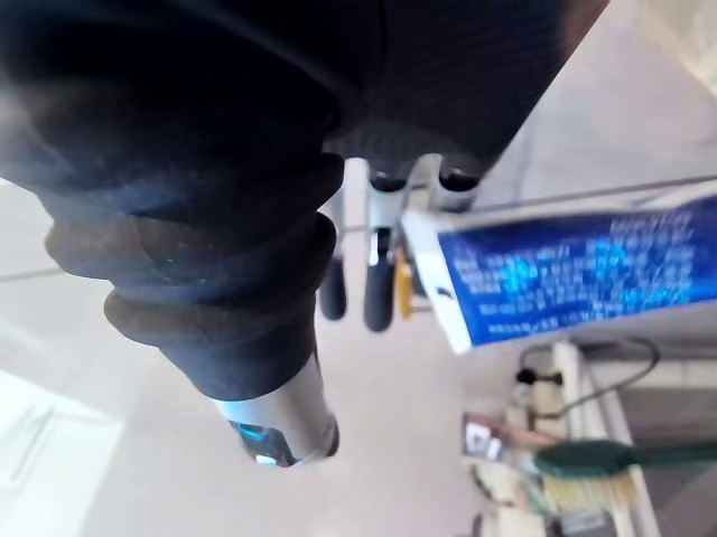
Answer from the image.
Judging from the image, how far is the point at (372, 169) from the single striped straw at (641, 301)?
no single striped straw visible
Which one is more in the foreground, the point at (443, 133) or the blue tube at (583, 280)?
the point at (443, 133)
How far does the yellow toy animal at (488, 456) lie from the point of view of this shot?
not in the image
